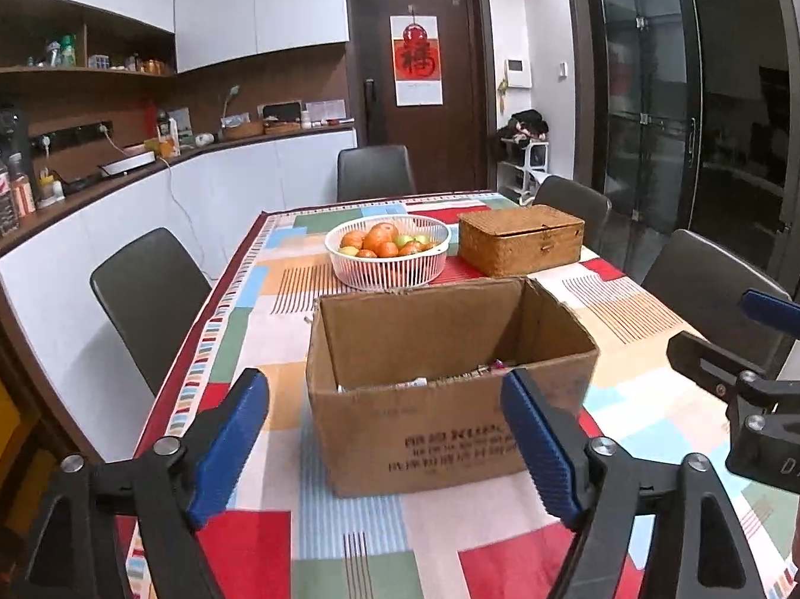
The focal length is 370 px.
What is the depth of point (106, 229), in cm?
93.3
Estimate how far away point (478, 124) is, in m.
2.418
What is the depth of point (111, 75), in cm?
113.9
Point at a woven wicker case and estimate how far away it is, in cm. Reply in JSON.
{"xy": [521, 241], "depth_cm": 66.4}
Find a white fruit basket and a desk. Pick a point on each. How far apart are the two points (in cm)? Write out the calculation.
White fruit basket: pixel (388, 263), depth ≈ 63.6 cm
Desk: pixel (508, 574), depth ≈ 21.9 cm
Offset in the image plane ≈ 29.4 cm
Depth offset = 63.6 − 21.9 = 41.7 cm
Straight-line distance = √(offset in the image plane² + depth offset²) = √(29.4² + 41.7²) = 51.0 cm
